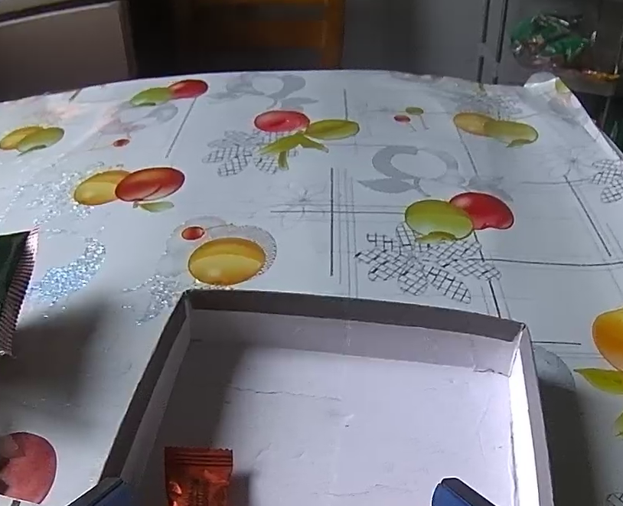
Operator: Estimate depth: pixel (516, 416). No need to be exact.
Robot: about 28 cm
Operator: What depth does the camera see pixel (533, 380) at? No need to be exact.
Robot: about 27 cm
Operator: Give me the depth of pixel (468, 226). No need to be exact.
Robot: about 43 cm
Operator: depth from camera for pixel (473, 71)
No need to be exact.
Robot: about 150 cm
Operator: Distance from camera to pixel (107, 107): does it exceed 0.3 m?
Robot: yes
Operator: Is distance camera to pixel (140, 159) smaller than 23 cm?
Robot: no
